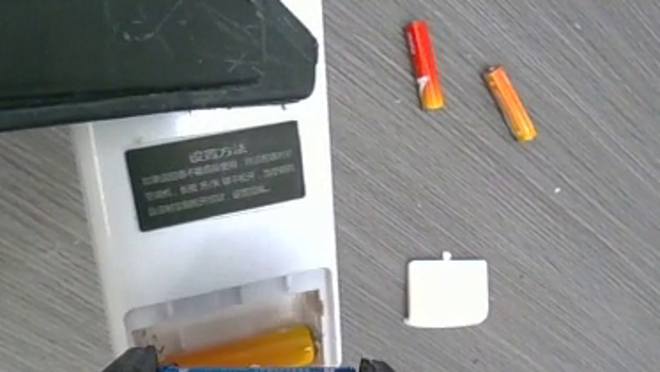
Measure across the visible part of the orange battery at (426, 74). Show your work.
True size ≈ 4.2 cm
Edge pixels: (415, 22), (434, 109)
Apparent size = √((434 − 415)² + (109 − 22)²) = 89 px
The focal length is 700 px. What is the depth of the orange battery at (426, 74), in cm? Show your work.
Distance = focal length × true size ÷ apparent size = 700 × 4.2 ÷ 89 = 33.0 cm
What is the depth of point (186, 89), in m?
0.126
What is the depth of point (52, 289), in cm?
29.7
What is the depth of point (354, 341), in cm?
35.3
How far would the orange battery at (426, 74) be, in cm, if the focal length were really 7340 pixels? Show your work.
Distance = focal length × true size ÷ apparent size = 7340 × 4.2 ÷ 89 = 346.4 cm
